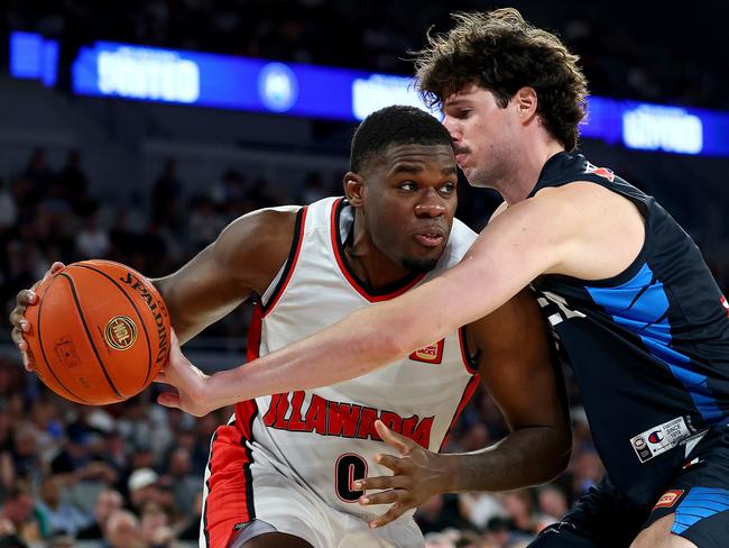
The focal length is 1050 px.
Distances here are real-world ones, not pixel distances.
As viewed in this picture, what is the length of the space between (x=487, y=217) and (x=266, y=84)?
4.04 metres

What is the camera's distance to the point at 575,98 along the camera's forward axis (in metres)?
3.44

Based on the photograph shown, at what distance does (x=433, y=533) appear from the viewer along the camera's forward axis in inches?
308

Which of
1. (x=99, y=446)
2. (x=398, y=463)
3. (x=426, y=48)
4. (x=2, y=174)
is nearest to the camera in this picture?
(x=398, y=463)

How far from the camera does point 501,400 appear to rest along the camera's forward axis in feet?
10.8

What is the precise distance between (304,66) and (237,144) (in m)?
2.33

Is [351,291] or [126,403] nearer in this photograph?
[351,291]

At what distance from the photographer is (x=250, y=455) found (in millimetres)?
3521

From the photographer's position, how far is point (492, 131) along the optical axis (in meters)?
3.23

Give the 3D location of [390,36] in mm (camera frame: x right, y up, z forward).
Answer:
(404, 3634, 16156)

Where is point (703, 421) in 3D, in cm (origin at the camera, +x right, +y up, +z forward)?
(93, -40, 289)

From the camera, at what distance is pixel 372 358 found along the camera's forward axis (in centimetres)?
263

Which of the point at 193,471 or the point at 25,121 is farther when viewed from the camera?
the point at 25,121

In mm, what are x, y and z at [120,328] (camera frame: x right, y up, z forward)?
(-693, -155, 2996)

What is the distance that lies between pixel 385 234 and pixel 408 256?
105 mm

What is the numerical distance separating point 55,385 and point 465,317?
124cm

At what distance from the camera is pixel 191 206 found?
13.5 m

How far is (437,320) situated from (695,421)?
2.72 feet

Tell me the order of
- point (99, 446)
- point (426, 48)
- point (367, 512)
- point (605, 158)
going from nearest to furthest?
1. point (367, 512)
2. point (426, 48)
3. point (99, 446)
4. point (605, 158)

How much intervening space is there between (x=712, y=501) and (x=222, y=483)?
5.05 ft

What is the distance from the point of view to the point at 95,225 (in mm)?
11844

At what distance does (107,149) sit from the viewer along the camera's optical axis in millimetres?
14484

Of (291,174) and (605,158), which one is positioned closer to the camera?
(291,174)
